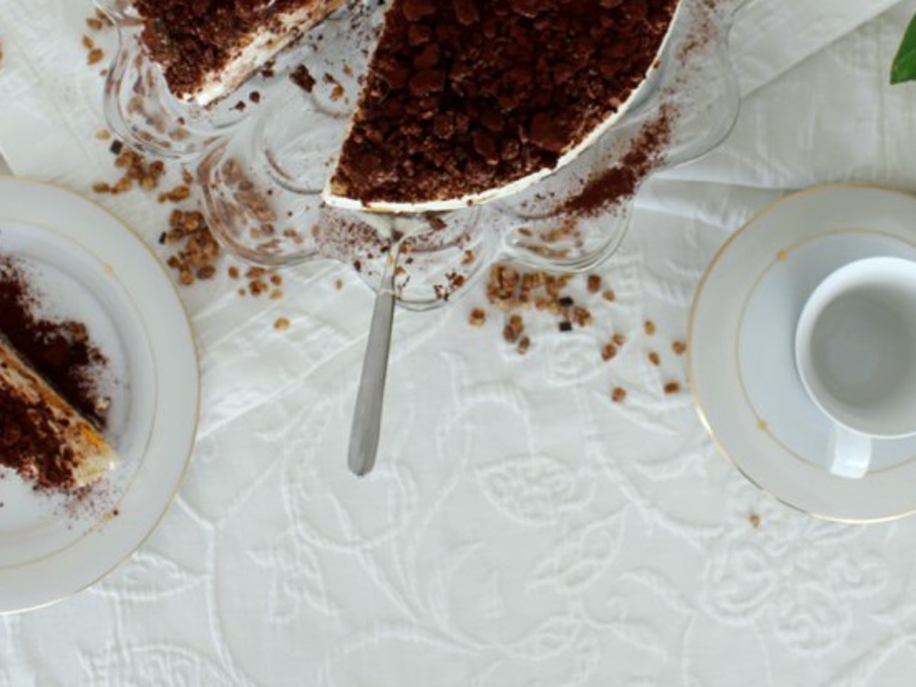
In this picture, how far from the camera is the white dessert plate near (x=14, y=511)? 0.781 metres.
What distance separates the glass cake stand near (x=316, y=103) from the camera? 0.788 metres.
How far are the point at (x=168, y=430) and the cake server near (x=377, y=350) from each other? 0.112 metres.
Please report the distance between the lens and the cake server near (x=377, y=350). 0.739 metres.
Length of the straight line joining the white dessert plate near (x=14, y=511) and the glass cake stand near (x=316, y=103)? 0.229 metres.
